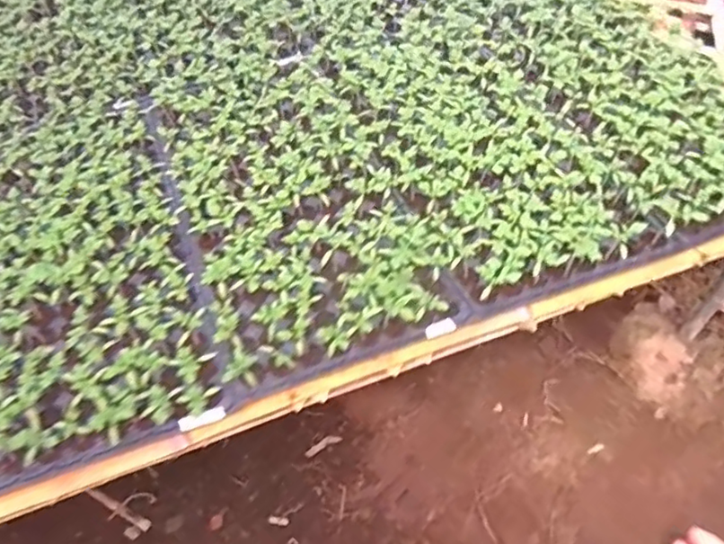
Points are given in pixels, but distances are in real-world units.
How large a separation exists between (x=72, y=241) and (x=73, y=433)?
251 millimetres

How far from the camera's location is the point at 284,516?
53.23 inches

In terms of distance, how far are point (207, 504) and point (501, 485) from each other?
2.193ft

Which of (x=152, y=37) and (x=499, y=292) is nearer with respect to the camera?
(x=499, y=292)

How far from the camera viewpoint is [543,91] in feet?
3.02

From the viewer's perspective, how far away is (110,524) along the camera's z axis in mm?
1294

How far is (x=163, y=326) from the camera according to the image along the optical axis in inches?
25.83

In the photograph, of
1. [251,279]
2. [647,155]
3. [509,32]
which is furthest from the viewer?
[509,32]

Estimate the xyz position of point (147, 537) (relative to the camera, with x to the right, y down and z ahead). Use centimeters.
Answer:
(-47.5, 58.3, 128.8)

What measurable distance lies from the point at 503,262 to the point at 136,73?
2.262 ft

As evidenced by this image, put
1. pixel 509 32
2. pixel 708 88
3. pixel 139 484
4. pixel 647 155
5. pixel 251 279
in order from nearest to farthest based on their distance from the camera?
pixel 251 279, pixel 647 155, pixel 708 88, pixel 509 32, pixel 139 484

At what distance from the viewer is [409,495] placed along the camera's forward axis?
1.39 meters

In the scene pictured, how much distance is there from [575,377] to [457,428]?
13.09 inches

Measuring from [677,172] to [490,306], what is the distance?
315 mm

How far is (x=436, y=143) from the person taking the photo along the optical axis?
829 mm

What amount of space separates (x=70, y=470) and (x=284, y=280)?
1.009ft

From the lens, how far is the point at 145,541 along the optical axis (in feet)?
4.21

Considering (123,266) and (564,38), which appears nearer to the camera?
(123,266)

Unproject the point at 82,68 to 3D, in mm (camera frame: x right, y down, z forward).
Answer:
(-474, -344, 935)

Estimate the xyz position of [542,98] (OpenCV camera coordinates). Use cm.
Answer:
(27.0, -26.5, 91.6)

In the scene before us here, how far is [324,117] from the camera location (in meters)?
0.86

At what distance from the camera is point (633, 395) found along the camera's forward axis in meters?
1.54

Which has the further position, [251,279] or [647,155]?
[647,155]
